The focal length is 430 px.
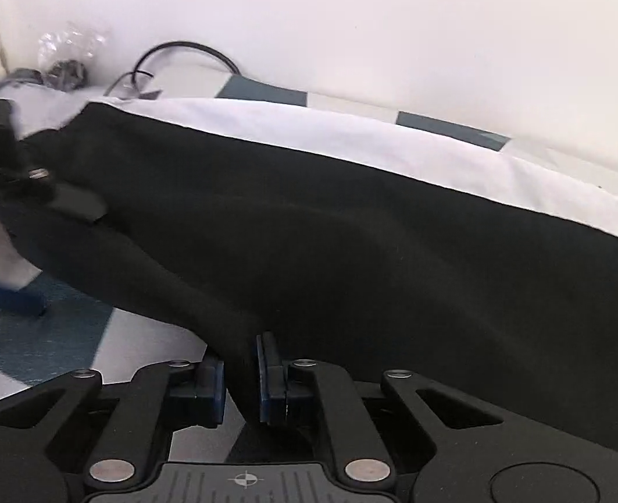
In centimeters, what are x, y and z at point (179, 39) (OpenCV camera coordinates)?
(-14.3, -24.5, 44.8)

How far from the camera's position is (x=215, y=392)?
9.1cm

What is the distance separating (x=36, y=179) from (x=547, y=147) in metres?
0.42

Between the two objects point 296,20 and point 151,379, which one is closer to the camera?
point 151,379

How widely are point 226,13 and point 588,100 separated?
1.246 ft

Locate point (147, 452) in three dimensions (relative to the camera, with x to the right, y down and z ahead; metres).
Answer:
(-0.024, 0.031, 0.059)

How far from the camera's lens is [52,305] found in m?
0.24

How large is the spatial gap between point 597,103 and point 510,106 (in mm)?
93

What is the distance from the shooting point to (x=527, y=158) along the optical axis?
0.35 m

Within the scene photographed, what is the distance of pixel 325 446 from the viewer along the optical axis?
6.8 cm

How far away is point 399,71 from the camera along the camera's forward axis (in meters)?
0.40

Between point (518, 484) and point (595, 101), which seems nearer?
point (518, 484)

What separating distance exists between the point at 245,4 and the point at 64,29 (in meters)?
0.29

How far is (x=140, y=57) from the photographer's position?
47.7 cm

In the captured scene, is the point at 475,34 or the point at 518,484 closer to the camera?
the point at 518,484

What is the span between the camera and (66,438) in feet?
0.20

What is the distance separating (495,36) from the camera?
1.119 feet
